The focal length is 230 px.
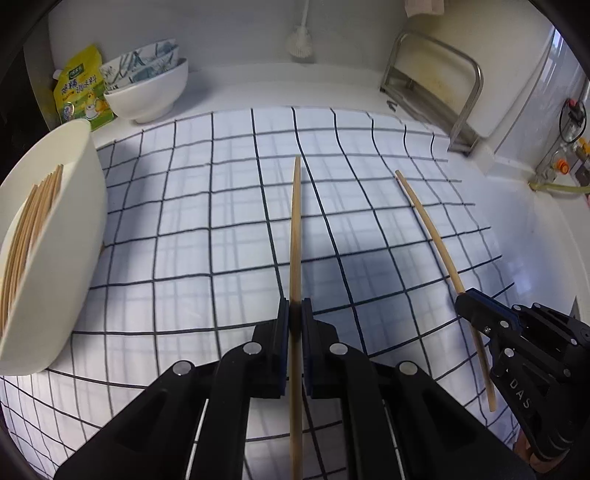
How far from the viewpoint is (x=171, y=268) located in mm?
150

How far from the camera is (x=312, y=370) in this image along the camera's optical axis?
7.0 cm

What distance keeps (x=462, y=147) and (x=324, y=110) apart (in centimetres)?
25.2

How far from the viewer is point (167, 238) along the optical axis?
16.1cm

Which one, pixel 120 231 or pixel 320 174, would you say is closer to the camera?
pixel 120 231

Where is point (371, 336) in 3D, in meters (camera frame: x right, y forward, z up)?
(0.053, 0.141, -0.061)

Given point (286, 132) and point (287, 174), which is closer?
point (287, 174)

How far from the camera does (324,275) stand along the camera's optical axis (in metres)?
0.160

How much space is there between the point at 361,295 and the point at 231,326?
0.092 m

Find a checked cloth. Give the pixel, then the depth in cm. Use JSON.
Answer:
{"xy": [184, 222], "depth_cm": 17.0}

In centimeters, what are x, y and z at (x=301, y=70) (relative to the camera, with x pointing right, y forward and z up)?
(1.3, 32.1, 32.4)

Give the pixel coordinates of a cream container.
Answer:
[63,259]

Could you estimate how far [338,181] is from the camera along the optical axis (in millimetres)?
208

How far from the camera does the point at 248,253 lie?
16.3 cm

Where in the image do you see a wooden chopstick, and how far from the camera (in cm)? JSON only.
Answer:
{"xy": [295, 236], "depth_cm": 15.7}

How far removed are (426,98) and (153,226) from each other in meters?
0.522

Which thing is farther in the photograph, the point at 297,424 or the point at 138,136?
the point at 138,136

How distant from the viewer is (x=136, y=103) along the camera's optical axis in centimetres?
19.6

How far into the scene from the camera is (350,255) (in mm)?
170

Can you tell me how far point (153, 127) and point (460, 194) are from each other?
39.2cm
